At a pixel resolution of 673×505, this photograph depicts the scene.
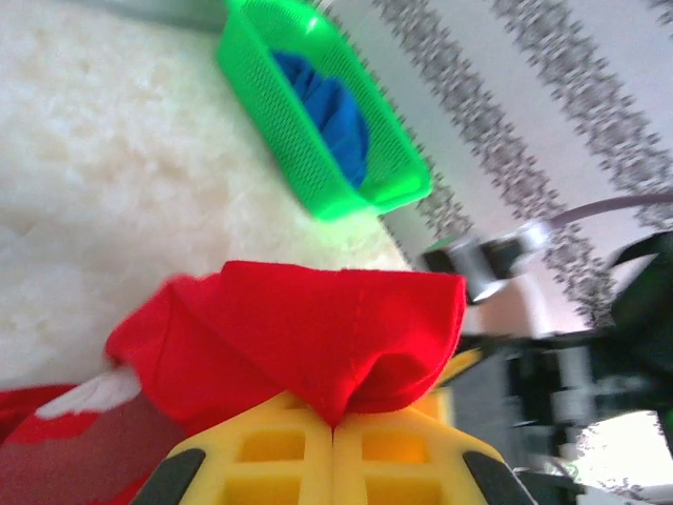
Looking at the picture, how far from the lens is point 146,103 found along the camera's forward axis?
0.474 m

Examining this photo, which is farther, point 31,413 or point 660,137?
point 660,137

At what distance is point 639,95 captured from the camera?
1.733 ft

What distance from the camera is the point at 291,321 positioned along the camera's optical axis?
0.086m

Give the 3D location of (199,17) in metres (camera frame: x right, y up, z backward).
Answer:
(-0.198, 0.362, -0.621)

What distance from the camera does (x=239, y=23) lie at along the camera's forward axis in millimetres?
520

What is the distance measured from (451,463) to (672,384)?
26.8cm

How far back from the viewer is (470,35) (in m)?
0.619

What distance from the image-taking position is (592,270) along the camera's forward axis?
613 millimetres

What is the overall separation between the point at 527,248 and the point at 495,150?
0.459m

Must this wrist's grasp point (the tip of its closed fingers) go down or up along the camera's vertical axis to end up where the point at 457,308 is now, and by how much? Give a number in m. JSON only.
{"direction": "up", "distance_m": 0.025}

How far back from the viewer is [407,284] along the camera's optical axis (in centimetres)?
7.8

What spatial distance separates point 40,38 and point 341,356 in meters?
0.514

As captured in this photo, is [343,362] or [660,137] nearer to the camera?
[343,362]

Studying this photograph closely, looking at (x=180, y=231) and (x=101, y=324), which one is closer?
(x=101, y=324)

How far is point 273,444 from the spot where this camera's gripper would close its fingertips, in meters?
0.024

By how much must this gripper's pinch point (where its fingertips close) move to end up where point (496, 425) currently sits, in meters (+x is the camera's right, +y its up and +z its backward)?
(0.082, -0.049, -0.108)

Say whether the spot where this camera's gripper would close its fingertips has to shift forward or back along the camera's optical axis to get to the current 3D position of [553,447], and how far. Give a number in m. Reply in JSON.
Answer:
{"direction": "forward", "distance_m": 0.117}

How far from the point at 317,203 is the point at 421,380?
489mm

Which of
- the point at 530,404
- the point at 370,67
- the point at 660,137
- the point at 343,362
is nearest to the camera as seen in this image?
the point at 343,362

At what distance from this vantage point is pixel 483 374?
7.92 inches

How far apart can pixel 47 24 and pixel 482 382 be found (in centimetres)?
53.4

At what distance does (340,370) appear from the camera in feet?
0.244

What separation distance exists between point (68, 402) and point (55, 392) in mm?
11

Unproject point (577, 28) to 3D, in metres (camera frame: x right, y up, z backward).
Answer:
(0.331, 0.303, -0.545)

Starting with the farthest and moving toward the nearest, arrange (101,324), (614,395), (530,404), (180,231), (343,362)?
1. (180,231)
2. (101,324)
3. (614,395)
4. (530,404)
5. (343,362)

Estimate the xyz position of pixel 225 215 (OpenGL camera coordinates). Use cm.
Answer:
(-12.0, 4.7, -47.7)
